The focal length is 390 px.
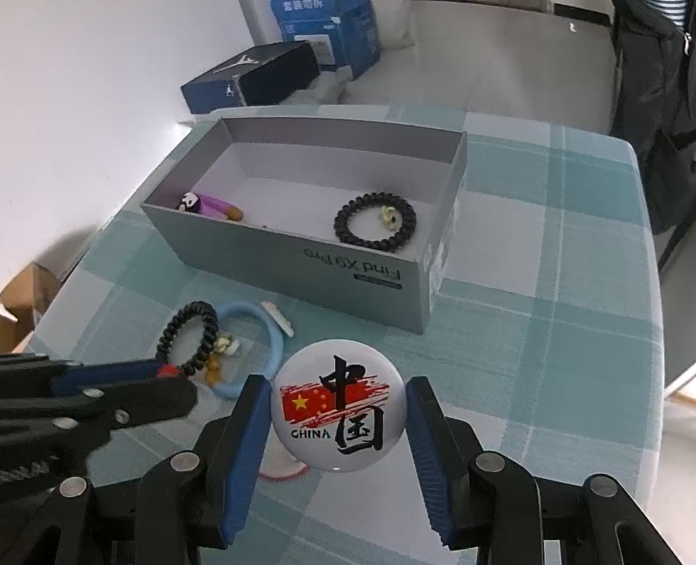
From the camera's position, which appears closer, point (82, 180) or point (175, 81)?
point (82, 180)

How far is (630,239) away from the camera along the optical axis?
204mm

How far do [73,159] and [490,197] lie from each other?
1.002 meters

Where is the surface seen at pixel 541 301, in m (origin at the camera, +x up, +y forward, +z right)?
(-0.010, 0.197, 0.107)

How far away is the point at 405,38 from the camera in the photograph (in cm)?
138.9

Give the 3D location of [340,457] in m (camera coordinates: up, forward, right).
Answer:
(-0.053, 0.110, -0.002)

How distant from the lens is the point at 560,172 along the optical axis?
9.82 inches

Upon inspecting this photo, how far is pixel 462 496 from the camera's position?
0.068 metres

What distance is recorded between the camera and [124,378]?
0.148 meters

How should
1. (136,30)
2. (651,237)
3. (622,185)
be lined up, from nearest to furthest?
(651,237) < (622,185) < (136,30)

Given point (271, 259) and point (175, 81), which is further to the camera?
point (175, 81)

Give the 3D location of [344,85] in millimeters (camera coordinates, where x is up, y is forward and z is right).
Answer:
(648, 1174, -9)

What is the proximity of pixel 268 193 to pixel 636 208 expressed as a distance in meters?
0.274

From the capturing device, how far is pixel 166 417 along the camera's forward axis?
0.139 metres

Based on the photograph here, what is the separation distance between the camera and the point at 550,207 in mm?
233

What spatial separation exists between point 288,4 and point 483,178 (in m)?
1.282

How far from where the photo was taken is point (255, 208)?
0.929 feet

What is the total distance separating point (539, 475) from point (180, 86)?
1.237 metres

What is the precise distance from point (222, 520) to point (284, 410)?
5.0 centimetres

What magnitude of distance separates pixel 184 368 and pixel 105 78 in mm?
989

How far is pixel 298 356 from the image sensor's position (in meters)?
0.116

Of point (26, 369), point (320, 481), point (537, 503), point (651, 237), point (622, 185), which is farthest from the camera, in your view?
point (622, 185)

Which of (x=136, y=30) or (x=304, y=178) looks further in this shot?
(x=136, y=30)
